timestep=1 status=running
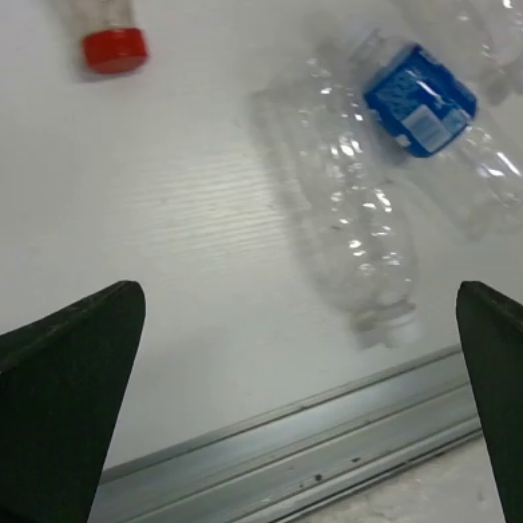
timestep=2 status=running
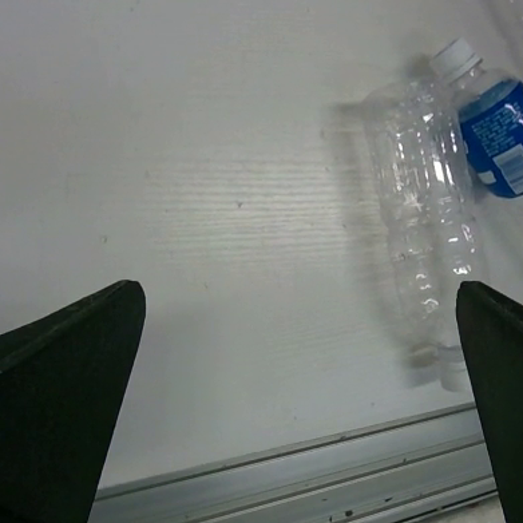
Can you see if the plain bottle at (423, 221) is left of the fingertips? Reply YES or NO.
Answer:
NO.
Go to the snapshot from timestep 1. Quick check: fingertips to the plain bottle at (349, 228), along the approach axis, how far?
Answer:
~180 millimetres.
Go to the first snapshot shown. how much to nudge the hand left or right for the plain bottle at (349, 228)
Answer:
Right 30 millimetres.
